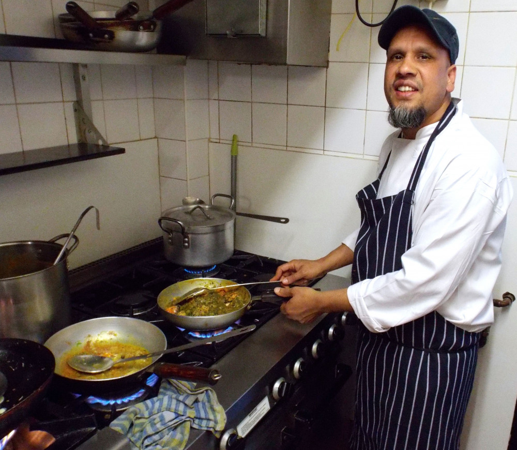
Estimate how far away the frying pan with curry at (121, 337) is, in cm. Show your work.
Edge pixels: (55, 369), (167, 340)
Real size ≈ 25.9 cm
Size in the image = √((167 - 55)² + (369 - 340)²) = 116 px
Focal length ≈ 480 px
Depth = focal length × real size / size in the image = 480 × 25.9 / 116 = 107.2 cm
